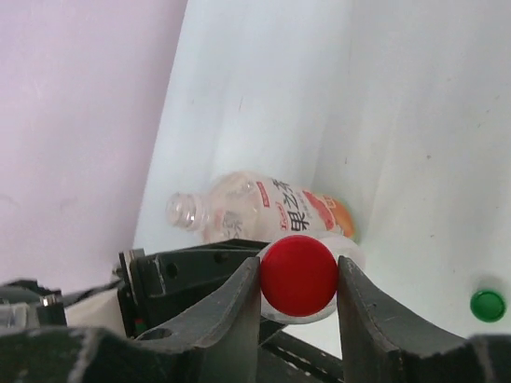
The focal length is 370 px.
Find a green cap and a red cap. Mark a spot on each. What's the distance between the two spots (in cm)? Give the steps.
Green cap: pixel (488, 303), depth: about 33.8 cm
Red cap: pixel (299, 267), depth: about 14.0 cm
Difference across the image: about 18.3 cm
Depth difference = 33.8 - 14.0 = 19.8 cm
Total distance = sqrt(difference across the image^2 + depth difference^2) = sqrt(18.3^2 + 19.8^2) = 27.0 cm
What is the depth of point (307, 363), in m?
0.458
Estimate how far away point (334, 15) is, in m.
0.500
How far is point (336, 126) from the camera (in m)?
0.475
